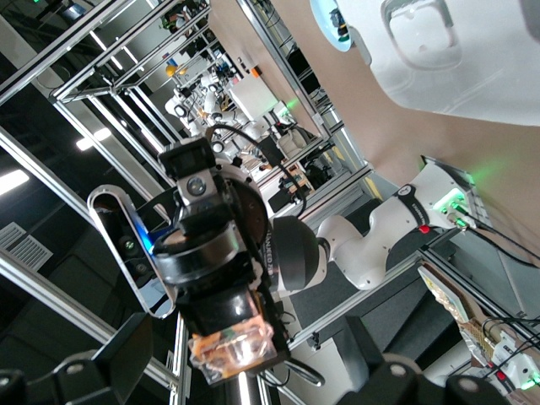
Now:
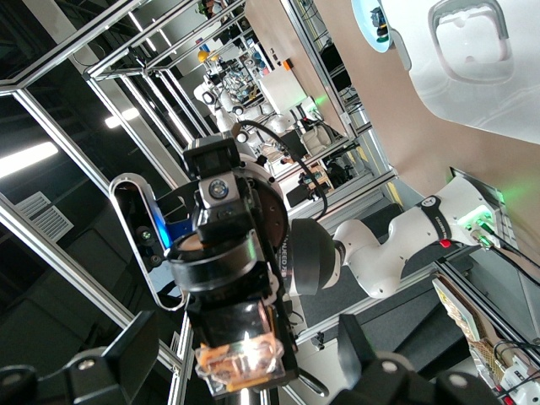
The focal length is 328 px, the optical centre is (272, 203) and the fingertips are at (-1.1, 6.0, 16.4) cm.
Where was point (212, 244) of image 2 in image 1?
[194, 235]
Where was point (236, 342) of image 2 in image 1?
[227, 328]
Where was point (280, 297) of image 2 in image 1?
[266, 286]
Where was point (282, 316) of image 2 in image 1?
[270, 305]
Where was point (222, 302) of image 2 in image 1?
[209, 291]
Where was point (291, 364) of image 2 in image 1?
[282, 346]
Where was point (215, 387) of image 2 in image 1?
[211, 375]
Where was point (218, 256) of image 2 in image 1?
[201, 246]
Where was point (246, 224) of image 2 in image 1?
[225, 213]
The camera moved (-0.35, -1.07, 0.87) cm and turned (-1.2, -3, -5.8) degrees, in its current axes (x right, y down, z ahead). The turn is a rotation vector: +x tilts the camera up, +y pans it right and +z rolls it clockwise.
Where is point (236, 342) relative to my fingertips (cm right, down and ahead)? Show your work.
Match in image 1: (227, 328)
Lens distortion: small
Without the rotation = (227, 328) rotated by (1.2, 3, 5.8) degrees = (233, 315)
Parallax in y = 315 − 342 = -27 px
Pixels from centre = 315 − 203 = 112 px
Depth = (focal length × move down − pixels from centre × move ahead) ÷ parallax = (328 × (-1.07) − 112 × 0.87) ÷ (-27) = (-350.96 − 97.44) ÷ (-27) = -448.4 ÷ (-27) = 16.6 cm
Right of the camera = (x − centre x) × depth ÷ focal length = (236 − 272) × 16.6 ÷ 328 = -1.8 cm
Down from the camera = (y − centre y) × depth ÷ focal length = (342 − 203) × 16.6 ÷ 328 = 7.0 cm
Offset = (right, down, depth) − fingertips = (-1.8, 7.0, 16.6) − (-1.1, 6.0, 16.4) = (-0.7, 1.0, 0.2) cm
Is that point where the fingertips would close? maybe
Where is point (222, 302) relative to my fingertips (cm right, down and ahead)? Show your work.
Match in image 1: (209, 291)
Lens distortion: small
Without the rotation = (209, 291) rotated by (1.2, 3, 5.8) degrees = (219, 277)
Parallax in y = 277 − 302 = -25 px
Pixels from centre = 277 − 203 = 74 px
Depth = (focal length × move down − pixels from centre × move ahead) ÷ parallax = (328 × (-1.07) − 74 × 0.87) ÷ (-25) = (-350.96 − 64.38) ÷ (-25) = -415.34 ÷ (-25) = 16.6 cm
Right of the camera = (x − centre x) × depth ÷ focal length = (222 − 272) × 16.6 ÷ 328 = -2.5 cm
Down from the camera = (y − centre y) × depth ÷ focal length = (302 − 203) × 16.6 ÷ 328 = 5.0 cm
Offset = (right, down, depth) − fingertips = (-2.5, 5.0, 16.6) − (-1.1, 6.0, 16.4) = (-1.4, -1.0, 0.2) cm
Is that point where the fingertips would close? yes
